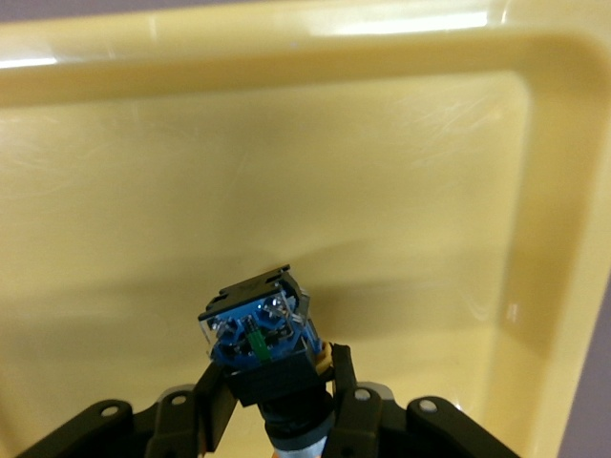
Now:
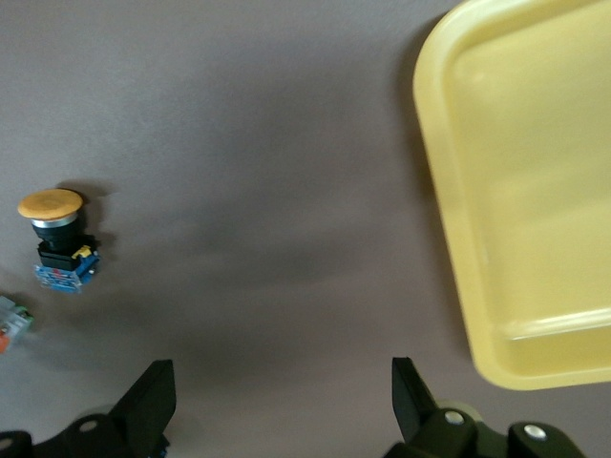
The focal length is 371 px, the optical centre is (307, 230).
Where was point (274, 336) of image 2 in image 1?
out of view
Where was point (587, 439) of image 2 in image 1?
out of view
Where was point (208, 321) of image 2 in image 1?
out of view
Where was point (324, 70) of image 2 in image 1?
out of view
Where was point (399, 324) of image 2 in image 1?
out of view
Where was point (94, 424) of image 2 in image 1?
on the gripper
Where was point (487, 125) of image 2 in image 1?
out of view
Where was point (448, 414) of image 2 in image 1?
on the gripper
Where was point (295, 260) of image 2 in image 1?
out of view
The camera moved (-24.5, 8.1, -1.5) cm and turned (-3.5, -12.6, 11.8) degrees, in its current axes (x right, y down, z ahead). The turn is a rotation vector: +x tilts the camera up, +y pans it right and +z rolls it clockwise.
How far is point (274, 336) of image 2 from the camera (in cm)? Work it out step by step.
In image 1: out of view, so can't triangulate
Depth ≈ 31.9 cm
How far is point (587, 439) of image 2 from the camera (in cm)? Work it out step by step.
In image 1: out of view, so can't triangulate
Depth ≈ 32.6 cm
